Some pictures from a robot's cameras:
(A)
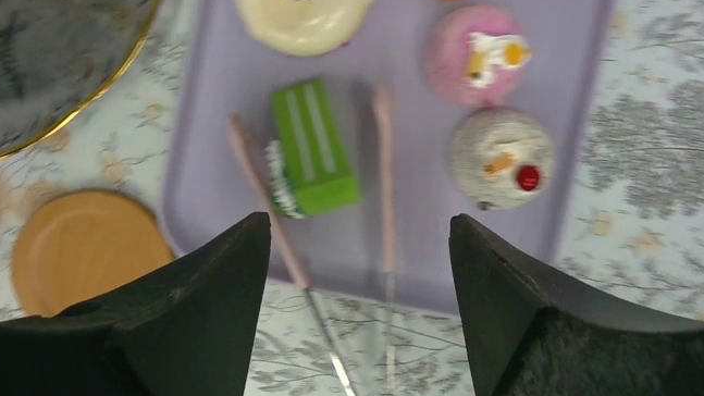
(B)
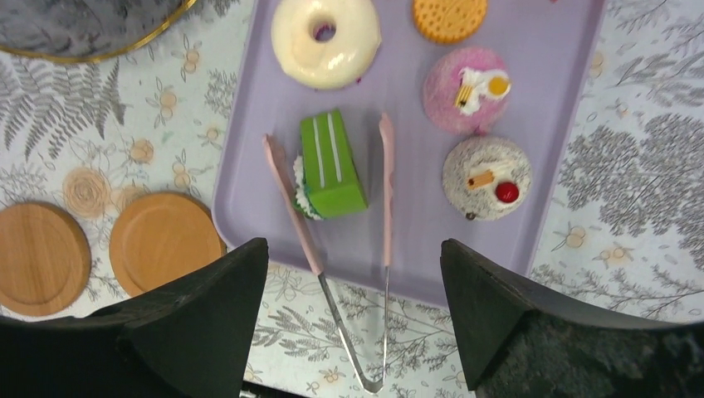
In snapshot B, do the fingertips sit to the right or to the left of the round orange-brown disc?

right

